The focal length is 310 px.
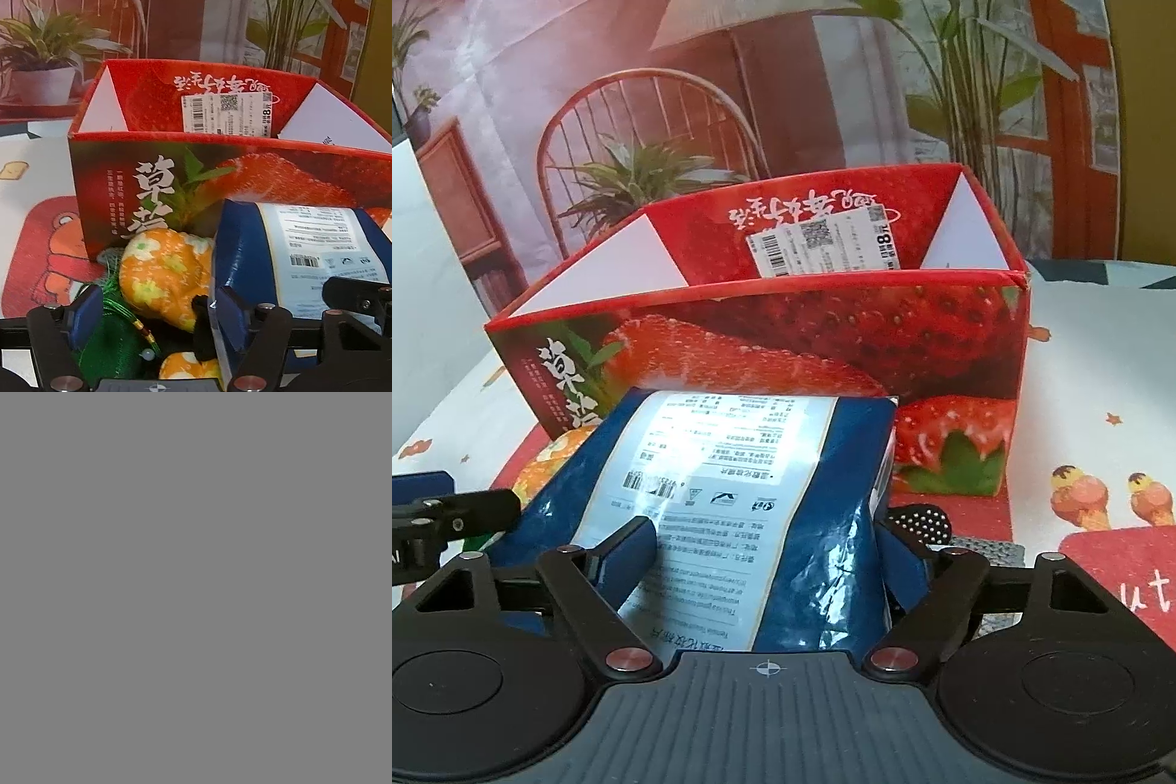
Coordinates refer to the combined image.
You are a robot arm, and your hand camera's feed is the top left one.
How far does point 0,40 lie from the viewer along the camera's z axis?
19.29 inches

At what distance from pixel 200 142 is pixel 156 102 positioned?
0.226 metres

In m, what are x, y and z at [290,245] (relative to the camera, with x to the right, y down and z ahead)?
(0.063, 0.032, 0.200)

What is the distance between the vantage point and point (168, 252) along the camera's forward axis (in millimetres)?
216

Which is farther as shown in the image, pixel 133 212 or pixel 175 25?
pixel 175 25

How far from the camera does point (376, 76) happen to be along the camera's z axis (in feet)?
2.070

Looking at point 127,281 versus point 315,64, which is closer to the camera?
point 127,281

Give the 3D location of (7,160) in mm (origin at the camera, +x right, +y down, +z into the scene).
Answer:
(-268, -55, 388)

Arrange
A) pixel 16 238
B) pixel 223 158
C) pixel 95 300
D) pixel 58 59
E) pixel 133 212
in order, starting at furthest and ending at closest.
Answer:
pixel 58 59, pixel 16 238, pixel 133 212, pixel 223 158, pixel 95 300

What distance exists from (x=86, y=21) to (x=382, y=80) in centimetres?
67.7

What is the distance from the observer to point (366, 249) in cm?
20.2

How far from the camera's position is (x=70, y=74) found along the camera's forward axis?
57.6 cm

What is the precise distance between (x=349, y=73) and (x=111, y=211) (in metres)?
0.683

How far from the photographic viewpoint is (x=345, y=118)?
1.128ft

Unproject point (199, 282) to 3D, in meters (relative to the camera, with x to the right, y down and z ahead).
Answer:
(0.003, 0.058, 0.205)

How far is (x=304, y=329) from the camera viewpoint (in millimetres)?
91

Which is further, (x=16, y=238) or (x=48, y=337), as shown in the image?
(x=16, y=238)

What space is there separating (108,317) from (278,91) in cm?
37.3

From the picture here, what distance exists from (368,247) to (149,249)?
16.1 cm

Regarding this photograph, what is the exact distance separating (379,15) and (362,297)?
2.332ft

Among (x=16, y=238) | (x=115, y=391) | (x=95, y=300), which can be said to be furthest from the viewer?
(x=16, y=238)

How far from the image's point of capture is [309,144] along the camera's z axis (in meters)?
0.220

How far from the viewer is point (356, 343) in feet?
0.258
